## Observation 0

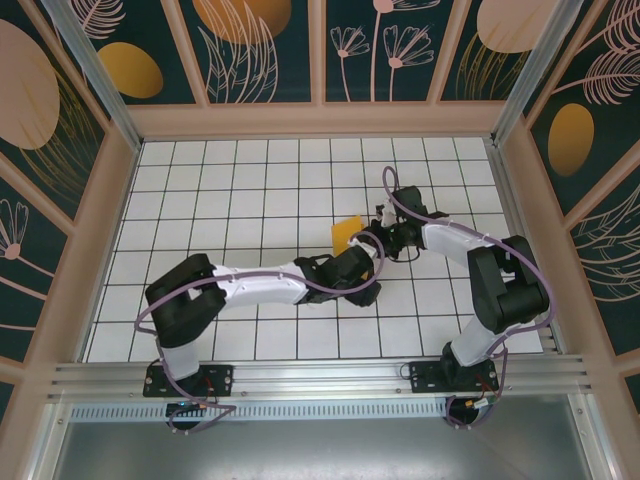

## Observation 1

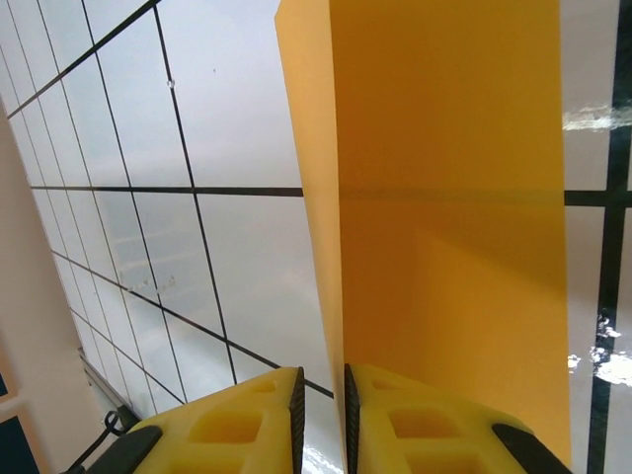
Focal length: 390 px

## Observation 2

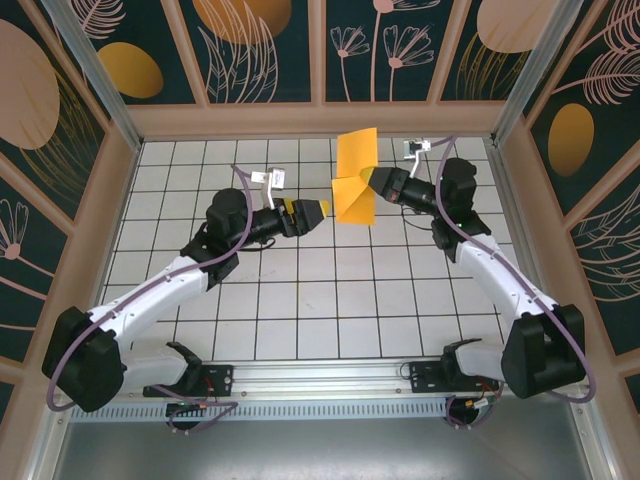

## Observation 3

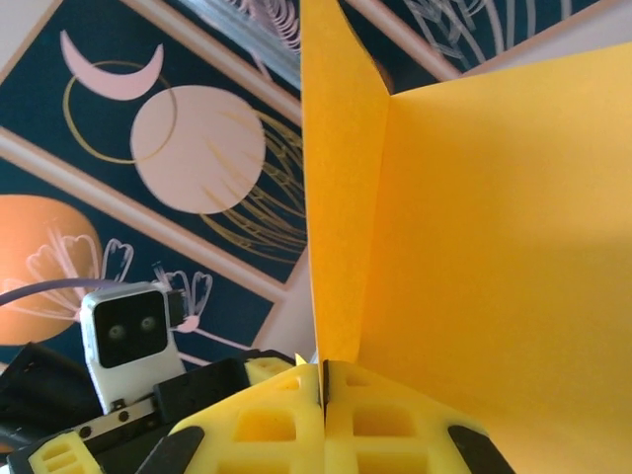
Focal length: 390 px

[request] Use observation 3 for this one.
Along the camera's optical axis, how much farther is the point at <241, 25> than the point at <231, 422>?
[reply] About 27.4 inches.
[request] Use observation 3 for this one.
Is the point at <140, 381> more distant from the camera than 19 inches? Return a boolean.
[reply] False
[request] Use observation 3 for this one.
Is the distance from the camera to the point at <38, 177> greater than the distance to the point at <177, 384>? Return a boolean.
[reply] True
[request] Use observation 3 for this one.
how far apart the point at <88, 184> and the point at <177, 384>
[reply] About 23.4 inches.
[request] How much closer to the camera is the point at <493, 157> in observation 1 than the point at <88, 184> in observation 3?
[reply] 23.5 inches.
